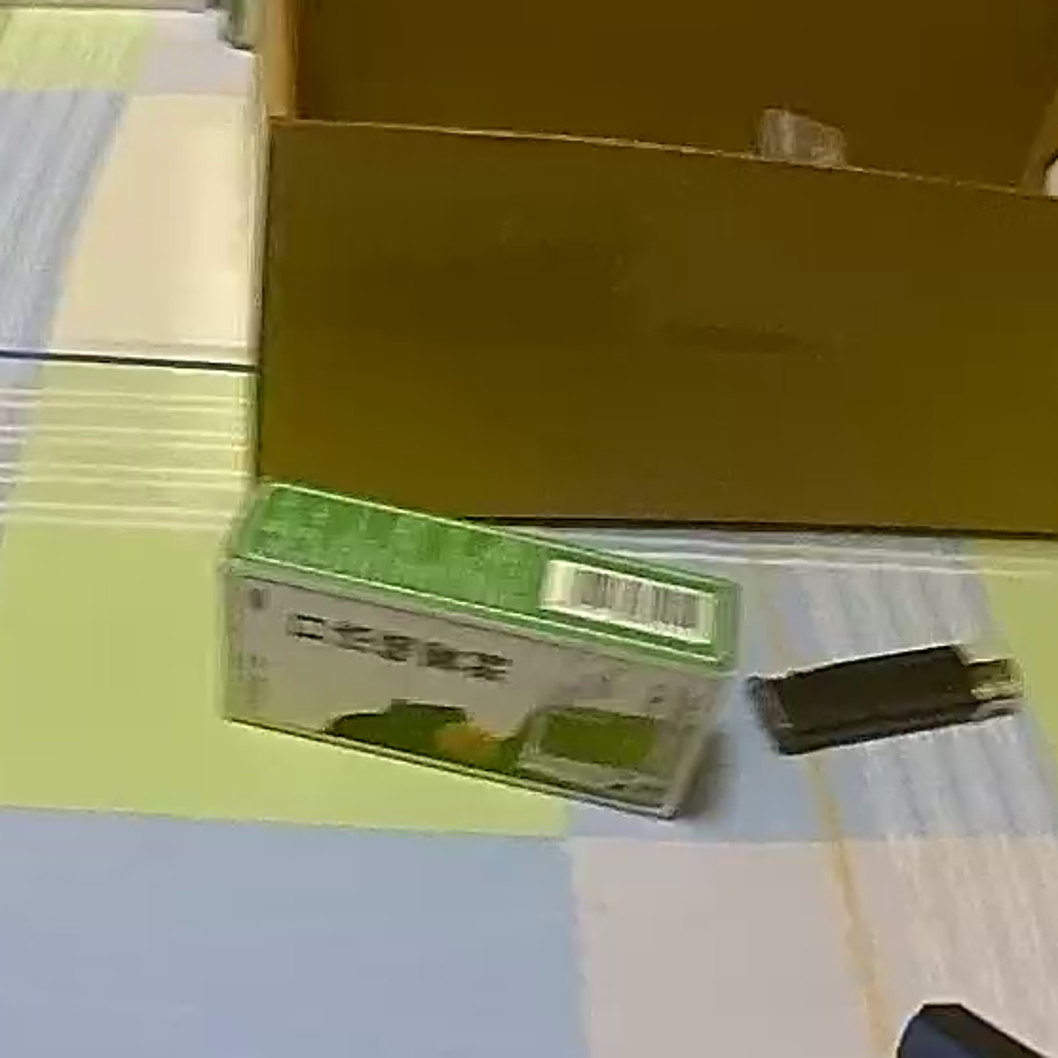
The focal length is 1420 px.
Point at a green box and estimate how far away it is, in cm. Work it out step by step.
Position in the image: (500, 654)
Edges: (224, 590), (719, 704)
Apparent span = sqrt((719 - 224)**2 + (704 - 590)**2) = 508 px
Physical span ~ 11.3 cm
Depth = focal length * physical span / apparent span = 1420 * 11.3 / 508 = 31.6 cm
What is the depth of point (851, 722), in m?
0.365
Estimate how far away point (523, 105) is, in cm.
52.1
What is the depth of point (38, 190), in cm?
48.7
